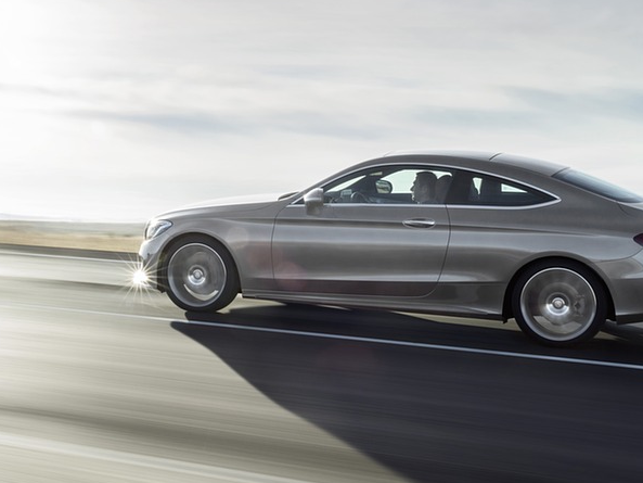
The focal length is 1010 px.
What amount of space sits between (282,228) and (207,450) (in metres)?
4.24

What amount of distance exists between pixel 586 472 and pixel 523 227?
12.1 feet

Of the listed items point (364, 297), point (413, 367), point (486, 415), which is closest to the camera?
point (486, 415)

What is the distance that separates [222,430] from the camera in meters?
5.53

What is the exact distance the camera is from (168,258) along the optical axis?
32.0ft

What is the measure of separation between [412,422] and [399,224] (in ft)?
10.6

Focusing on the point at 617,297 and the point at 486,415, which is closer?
the point at 486,415

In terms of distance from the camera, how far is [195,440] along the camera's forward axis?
5312 millimetres

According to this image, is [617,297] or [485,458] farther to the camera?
[617,297]

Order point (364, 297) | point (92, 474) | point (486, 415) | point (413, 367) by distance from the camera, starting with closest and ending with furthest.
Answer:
point (92, 474), point (486, 415), point (413, 367), point (364, 297)

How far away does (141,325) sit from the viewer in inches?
353

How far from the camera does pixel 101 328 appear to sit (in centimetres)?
870

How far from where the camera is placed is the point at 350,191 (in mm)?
9230

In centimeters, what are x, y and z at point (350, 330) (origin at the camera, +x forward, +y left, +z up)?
(897, -25, -77)

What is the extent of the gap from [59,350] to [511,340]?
3767mm

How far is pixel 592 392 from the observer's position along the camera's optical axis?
6.86 meters

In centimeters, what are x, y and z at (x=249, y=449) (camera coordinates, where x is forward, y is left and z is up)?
(519, 36, -105)

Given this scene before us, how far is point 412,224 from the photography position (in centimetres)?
886

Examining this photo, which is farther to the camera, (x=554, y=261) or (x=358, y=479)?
(x=554, y=261)

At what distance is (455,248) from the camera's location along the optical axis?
8.69 metres

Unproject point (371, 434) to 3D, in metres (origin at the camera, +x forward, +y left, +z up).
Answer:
(5.58, -0.26, -1.04)

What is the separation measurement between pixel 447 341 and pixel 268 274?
5.66 feet

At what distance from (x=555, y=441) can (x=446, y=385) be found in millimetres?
1321
